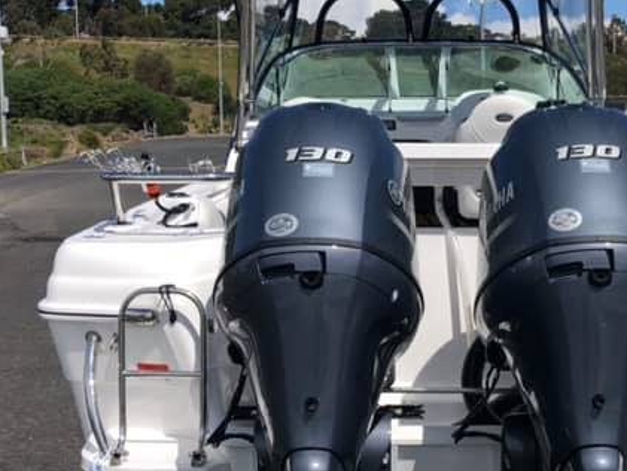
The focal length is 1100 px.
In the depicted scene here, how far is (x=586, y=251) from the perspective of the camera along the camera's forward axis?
2583mm

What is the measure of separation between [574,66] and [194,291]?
10.2 feet

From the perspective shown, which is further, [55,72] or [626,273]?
[55,72]

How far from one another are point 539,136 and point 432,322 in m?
0.84

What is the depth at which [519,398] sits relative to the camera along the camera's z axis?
2.82 m

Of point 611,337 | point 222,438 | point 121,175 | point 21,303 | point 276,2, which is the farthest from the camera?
point 21,303

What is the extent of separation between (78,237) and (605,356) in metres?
1.62

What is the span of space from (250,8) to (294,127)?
2.76 m

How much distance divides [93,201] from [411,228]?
21313 mm

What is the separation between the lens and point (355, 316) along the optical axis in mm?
2600

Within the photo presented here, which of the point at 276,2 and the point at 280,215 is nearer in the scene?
the point at 280,215

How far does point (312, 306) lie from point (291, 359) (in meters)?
0.14

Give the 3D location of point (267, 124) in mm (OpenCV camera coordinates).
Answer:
(-122, -301, 3025)

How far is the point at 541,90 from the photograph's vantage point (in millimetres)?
5384

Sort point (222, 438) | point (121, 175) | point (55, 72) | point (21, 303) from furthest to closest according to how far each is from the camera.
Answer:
point (55, 72) > point (21, 303) > point (121, 175) > point (222, 438)

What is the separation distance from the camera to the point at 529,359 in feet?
8.46

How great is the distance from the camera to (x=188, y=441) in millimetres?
3094

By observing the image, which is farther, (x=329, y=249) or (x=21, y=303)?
(x=21, y=303)

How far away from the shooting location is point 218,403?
306 cm

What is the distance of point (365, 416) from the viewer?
102 inches

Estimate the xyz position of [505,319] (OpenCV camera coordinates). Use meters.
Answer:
(0.47, 0.21, 2.66)

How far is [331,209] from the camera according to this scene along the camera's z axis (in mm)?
2727

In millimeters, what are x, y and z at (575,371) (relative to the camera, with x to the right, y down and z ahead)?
(607, 316, 2490)
